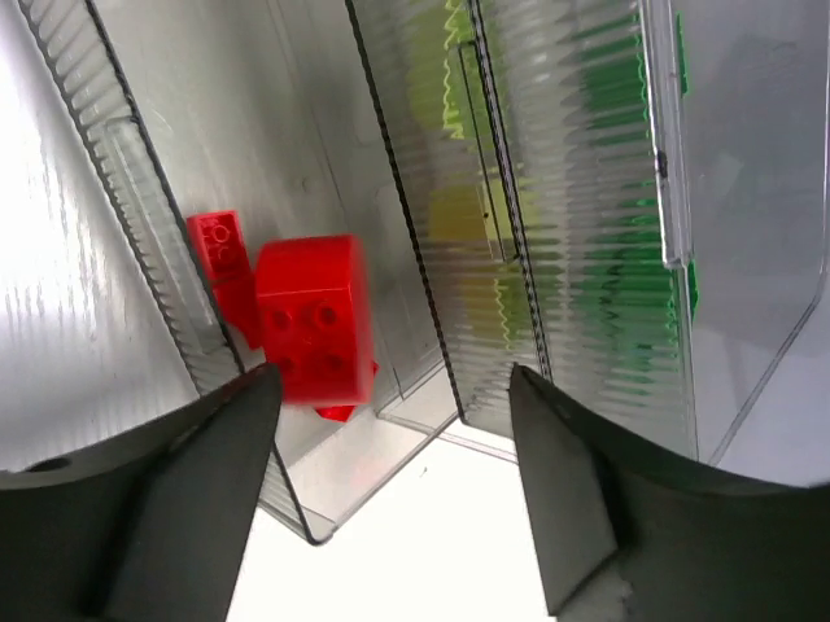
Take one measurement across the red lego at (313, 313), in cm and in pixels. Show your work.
Physical span: about 5.6 cm
Opposite edges: (307, 238), (321, 407)
Span in the image = sqrt((321 - 307)^2 + (407 - 238)^2) = 170 px
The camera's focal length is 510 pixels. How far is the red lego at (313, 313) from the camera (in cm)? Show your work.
Depth = focal length * physical span / span in the image = 510 * 5.6 / 170 = 16.8 cm
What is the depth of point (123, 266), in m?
0.180
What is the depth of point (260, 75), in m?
0.211
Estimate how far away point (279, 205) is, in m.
0.222
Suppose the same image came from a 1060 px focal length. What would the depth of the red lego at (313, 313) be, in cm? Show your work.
Depth = focal length * physical span / span in the image = 1060 * 5.6 / 170 = 34.9 cm
